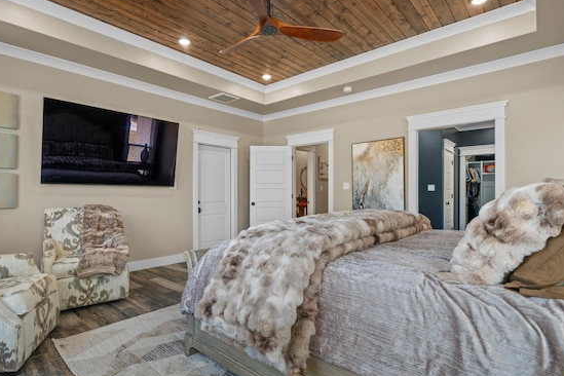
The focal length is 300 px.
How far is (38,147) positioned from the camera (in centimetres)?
332

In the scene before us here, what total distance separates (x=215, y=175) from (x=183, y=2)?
2.92 metres

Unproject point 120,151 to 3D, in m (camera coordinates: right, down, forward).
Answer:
(-2.17, -0.49, 3.97)

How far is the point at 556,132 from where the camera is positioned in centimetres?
348

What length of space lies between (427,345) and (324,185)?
22.5 feet

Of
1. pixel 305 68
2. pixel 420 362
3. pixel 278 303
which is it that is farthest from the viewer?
pixel 305 68

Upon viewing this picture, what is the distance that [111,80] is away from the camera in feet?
12.9

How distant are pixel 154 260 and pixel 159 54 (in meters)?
2.84

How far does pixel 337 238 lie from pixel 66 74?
387cm

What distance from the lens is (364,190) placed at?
4.81 meters

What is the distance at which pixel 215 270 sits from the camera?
5.85 feet

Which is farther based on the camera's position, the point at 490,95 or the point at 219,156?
the point at 219,156

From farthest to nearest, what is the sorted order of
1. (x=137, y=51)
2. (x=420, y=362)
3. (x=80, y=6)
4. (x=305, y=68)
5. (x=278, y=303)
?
(x=305, y=68), (x=137, y=51), (x=80, y=6), (x=278, y=303), (x=420, y=362)

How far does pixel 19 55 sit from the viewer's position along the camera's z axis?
3.20 meters

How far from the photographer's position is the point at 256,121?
601 cm

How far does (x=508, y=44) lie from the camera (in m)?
3.35

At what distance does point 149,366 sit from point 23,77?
3389 millimetres

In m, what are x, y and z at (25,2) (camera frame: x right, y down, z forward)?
(-2.46, -1.77, 2.78)

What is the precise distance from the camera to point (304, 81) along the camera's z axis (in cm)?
480

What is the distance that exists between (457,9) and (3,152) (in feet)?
16.1

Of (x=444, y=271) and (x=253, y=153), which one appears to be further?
(x=253, y=153)

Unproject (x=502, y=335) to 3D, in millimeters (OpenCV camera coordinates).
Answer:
(711, 477, 1027)
